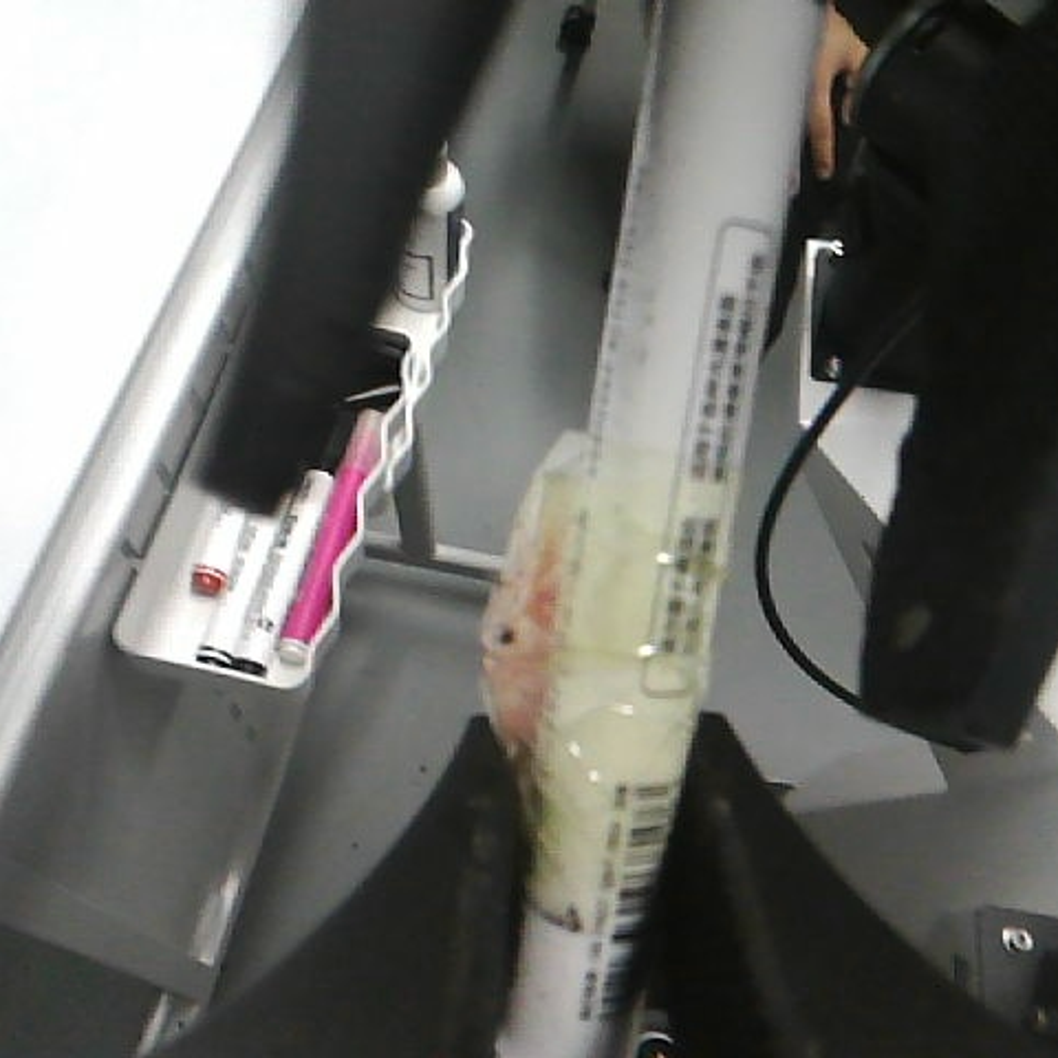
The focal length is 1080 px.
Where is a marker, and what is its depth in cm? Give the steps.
Pixel: (292, 549)
Endpoints: (245, 672), (320, 469)
Size in the image = √((320 - 245)² + (672 - 469)²) = 216 px
True size ≈ 10.4 cm
Depth = focal length · true size / size in the image = 1080 · 10.4 / 216 = 52.0 cm
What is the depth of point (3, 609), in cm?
31.6
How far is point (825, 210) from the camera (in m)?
0.468
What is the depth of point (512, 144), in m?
1.671
